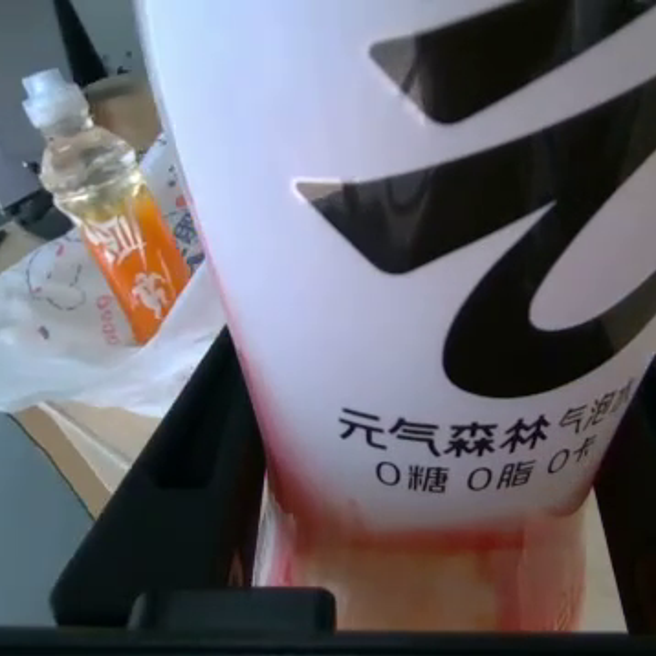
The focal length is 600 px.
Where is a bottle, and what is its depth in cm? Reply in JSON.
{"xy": [90, 174], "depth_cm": 42.2}
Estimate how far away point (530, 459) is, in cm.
7.5
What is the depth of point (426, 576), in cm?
8.9
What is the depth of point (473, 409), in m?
0.068
